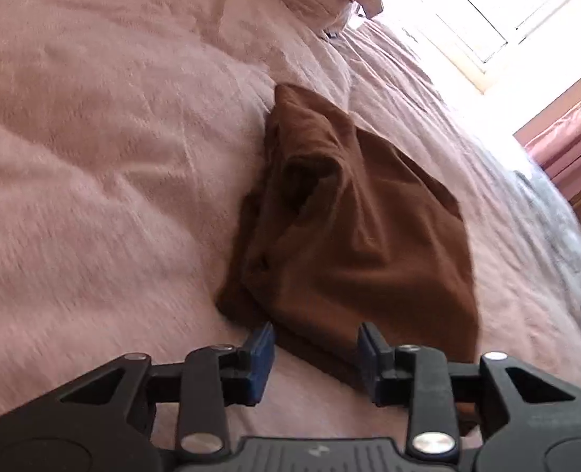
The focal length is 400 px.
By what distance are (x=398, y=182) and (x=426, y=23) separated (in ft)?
8.096

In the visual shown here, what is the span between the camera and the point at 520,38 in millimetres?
2153

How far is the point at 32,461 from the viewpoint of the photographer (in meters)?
0.050

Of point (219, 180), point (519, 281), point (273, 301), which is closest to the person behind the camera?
point (273, 301)

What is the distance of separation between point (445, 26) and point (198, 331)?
2692 millimetres

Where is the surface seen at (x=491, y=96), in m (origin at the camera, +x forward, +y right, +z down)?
(2.296, 1.307, -0.925)

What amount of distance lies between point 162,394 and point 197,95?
0.221 metres

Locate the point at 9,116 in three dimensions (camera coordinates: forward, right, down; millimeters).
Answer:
(167, -149, -62)

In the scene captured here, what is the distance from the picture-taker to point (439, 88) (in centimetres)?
95.9

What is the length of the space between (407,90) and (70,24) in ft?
2.099

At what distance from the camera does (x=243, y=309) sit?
7.72 inches

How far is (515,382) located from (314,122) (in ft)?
0.713

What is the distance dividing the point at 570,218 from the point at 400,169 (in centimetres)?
129.7

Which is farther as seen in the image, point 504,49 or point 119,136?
point 504,49

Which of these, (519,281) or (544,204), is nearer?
(519,281)

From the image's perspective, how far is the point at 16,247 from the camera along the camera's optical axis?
133 millimetres

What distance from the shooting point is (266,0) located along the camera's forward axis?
0.546m

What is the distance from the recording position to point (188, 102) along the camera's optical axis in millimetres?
252

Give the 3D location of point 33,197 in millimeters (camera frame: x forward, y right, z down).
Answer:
(151, -114, -17)

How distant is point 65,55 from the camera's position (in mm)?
209

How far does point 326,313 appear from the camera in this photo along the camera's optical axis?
200 millimetres

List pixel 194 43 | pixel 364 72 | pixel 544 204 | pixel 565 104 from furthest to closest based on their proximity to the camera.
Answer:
pixel 565 104 > pixel 544 204 > pixel 364 72 > pixel 194 43
